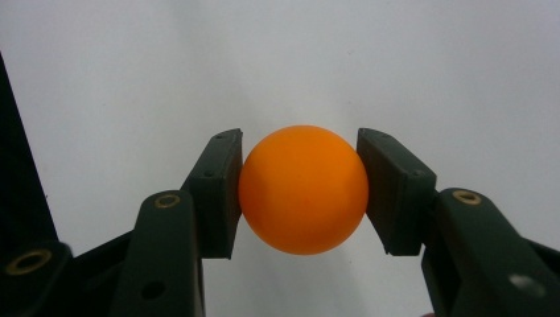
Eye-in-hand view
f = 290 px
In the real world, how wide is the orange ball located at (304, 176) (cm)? The real width of the orange ball located at (304, 176) is roughly 4.2 centimeters.
